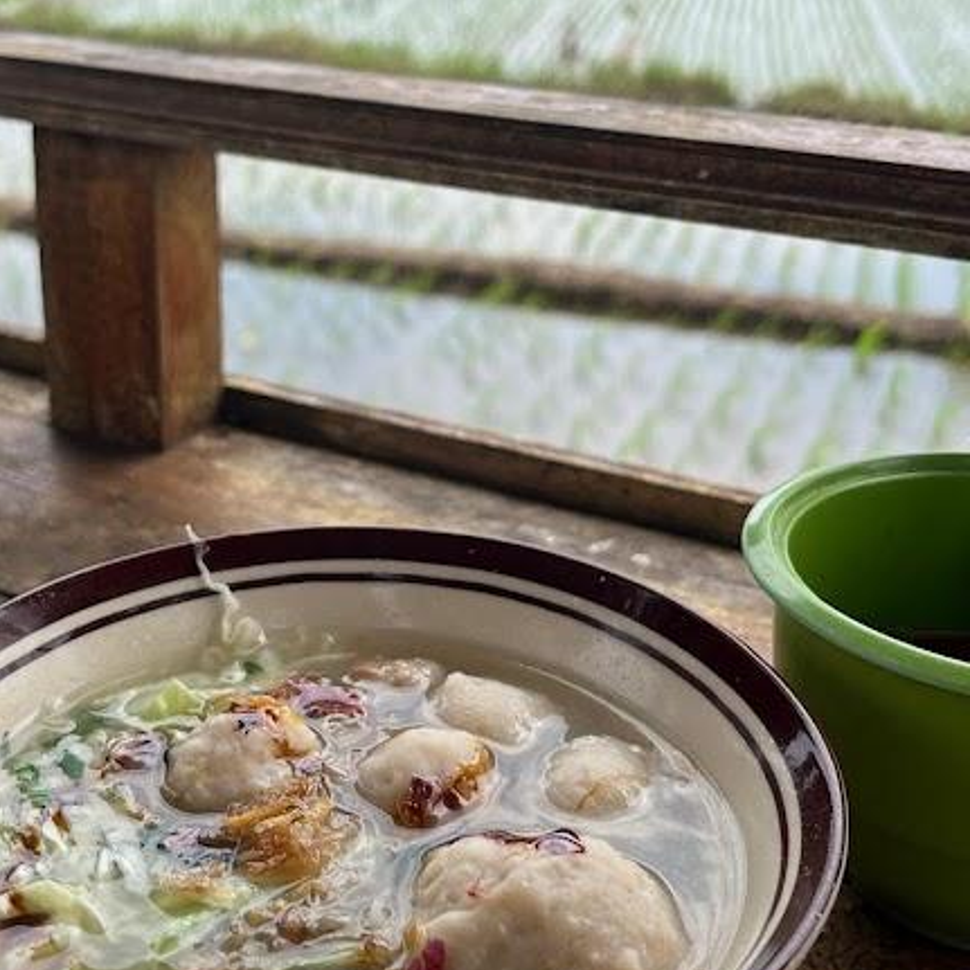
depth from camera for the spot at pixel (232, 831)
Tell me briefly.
Estimated at 52 centimeters.

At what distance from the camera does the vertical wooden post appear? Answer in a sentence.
Its depth is about 92 centimeters.

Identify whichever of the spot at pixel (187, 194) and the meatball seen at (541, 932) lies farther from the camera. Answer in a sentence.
The spot at pixel (187, 194) sits farther back.

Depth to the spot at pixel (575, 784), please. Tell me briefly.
54 centimeters, roughly.

